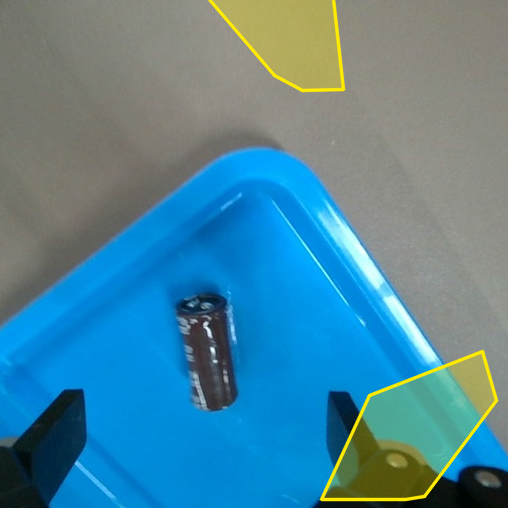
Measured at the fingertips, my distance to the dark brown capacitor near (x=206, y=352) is 6.0 cm.
